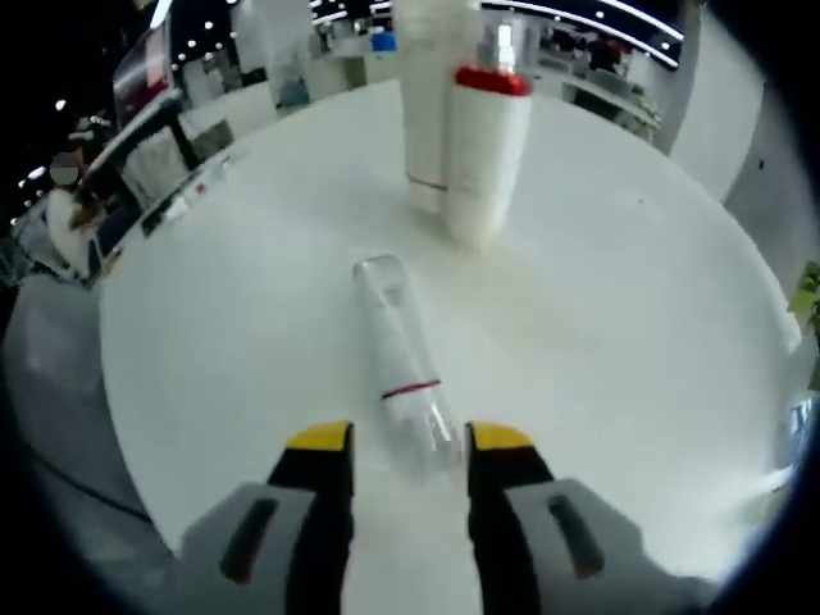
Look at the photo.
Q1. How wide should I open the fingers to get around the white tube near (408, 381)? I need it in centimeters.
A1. I'd put it at 2.7 centimeters.

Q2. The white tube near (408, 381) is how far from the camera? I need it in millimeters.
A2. Looks like 115 millimeters.

